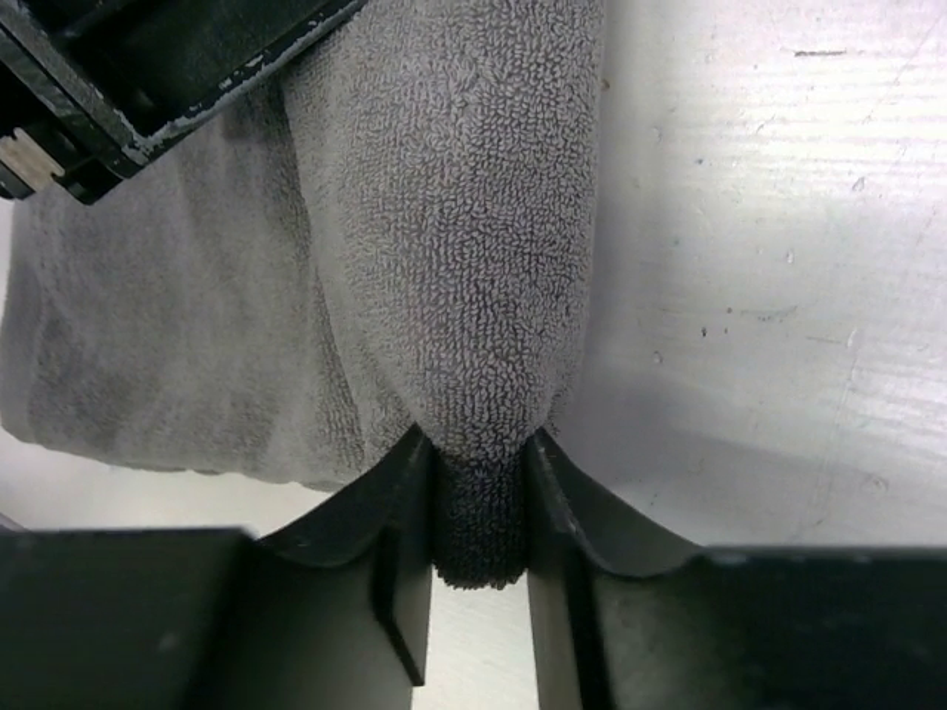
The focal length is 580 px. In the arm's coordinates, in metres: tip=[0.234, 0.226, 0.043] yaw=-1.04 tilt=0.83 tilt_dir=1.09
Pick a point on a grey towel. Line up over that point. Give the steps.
Grey towel: at (349, 265)
Going straight down, the gripper lands at: (538, 403)
Offset right in the picture ≈ -0.022 m
Offset up in the picture ≈ 0.043 m
Picture right, in the arm's axes = (cos(yaw), sin(yaw)) = (cos(-1.04), sin(-1.04)) = (0.506, -0.862)
Picture up, in the arm's axes = (-sin(yaw), cos(yaw)) = (0.862, 0.506)
Move = offset right × picture right + offset up × picture up = -0.022 × (0.506, -0.862) + 0.043 × (0.862, 0.506) = (0.026, 0.041) m
Target = tip + move = (0.234, 0.226) + (0.026, 0.041) = (0.260, 0.267) m
Length of the move = √(0.026² + 0.041²) = 0.049 m
Lined up before the move (within 0.02 m)? 0.049 ≥ 0.02, so no
